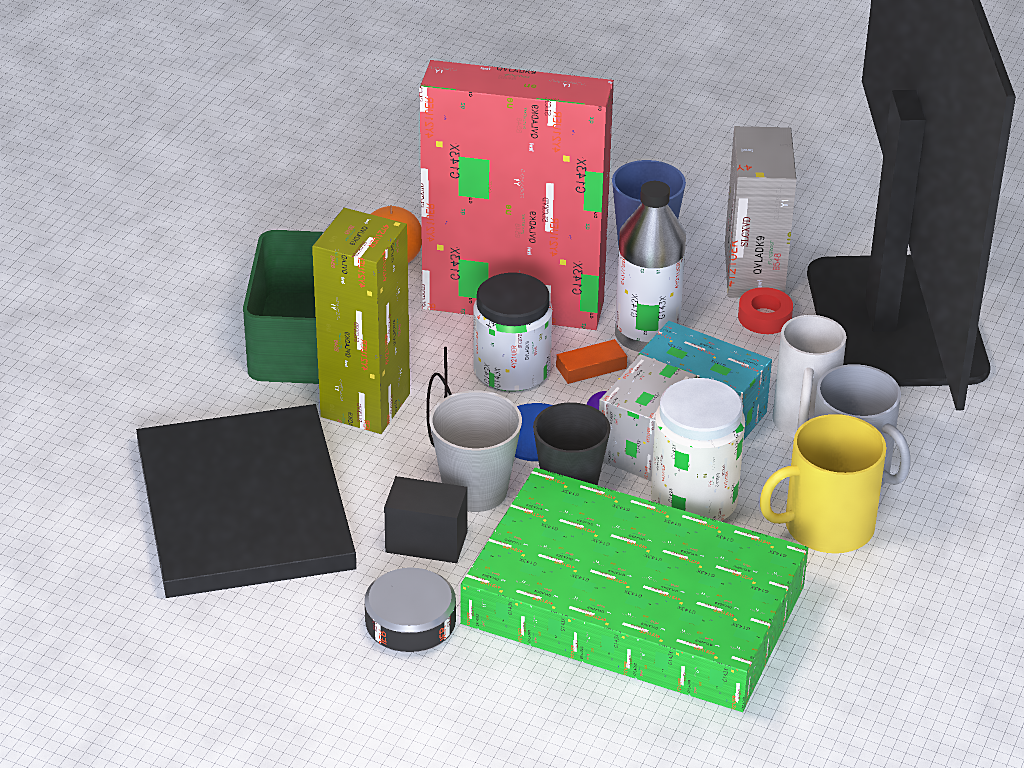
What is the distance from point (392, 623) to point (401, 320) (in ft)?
1.187

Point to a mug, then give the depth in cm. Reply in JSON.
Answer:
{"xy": [804, 367], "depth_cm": 251.0}

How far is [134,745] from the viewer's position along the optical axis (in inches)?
88.08

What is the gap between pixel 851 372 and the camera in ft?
8.223

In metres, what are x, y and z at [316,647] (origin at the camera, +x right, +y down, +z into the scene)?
(-0.181, 0.244, 2.333)

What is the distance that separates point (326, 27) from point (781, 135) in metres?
0.720

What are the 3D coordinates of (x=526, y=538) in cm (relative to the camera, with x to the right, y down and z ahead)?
(1.4, 14.6, 237.2)

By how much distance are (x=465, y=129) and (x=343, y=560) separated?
1.551 ft

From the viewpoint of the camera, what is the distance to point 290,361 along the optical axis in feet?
8.563

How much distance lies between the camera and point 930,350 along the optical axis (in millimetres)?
2666

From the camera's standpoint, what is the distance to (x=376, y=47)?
313.4 centimetres

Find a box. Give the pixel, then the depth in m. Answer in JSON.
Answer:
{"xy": [362, 319], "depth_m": 2.479}

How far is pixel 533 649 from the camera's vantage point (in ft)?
7.658

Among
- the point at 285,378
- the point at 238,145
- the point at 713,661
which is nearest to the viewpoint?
the point at 713,661

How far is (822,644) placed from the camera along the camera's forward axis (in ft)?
7.689

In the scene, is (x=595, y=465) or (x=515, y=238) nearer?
(x=595, y=465)

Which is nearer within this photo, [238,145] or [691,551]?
[691,551]

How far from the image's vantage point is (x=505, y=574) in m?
2.334

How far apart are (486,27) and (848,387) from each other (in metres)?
0.877
